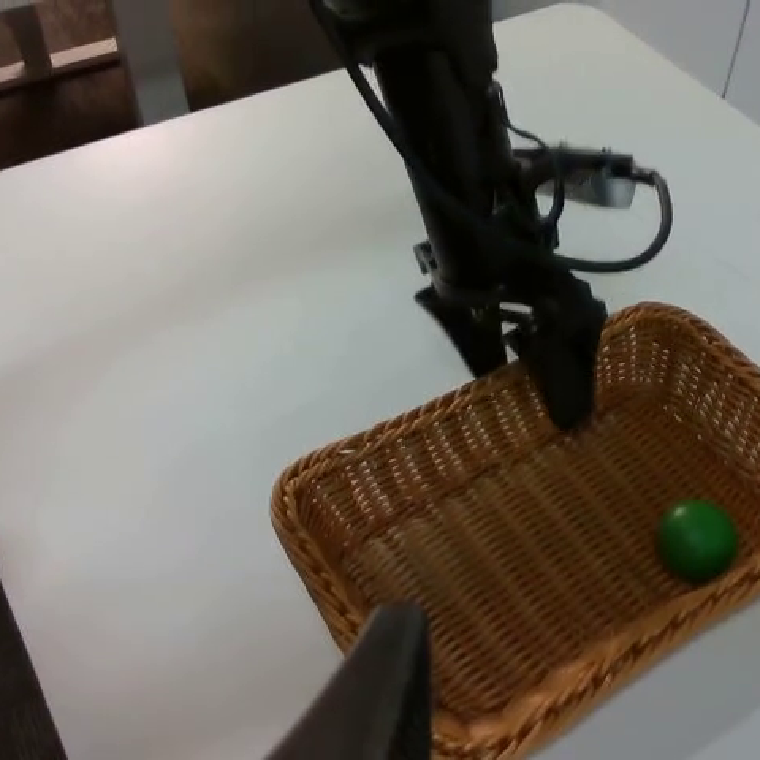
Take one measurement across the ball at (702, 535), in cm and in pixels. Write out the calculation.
Actual size ≈ 4.5 cm
Endpoints: (664, 564), (729, 516)
Apparent size = √((729 − 664)² + (564 − 516)²) = 81 px
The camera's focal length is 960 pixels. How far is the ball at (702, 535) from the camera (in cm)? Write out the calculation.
Depth = focal length × actual size ÷ apparent size = 960 × 4.5 ÷ 81 = 53.3 cm
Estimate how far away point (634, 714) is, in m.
0.508
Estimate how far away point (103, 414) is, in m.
0.625
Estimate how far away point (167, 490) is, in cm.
58.9
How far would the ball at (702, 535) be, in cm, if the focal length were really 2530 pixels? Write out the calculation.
Depth = focal length × actual size ÷ apparent size = 2530 × 4.5 ÷ 81 = 140.6 cm
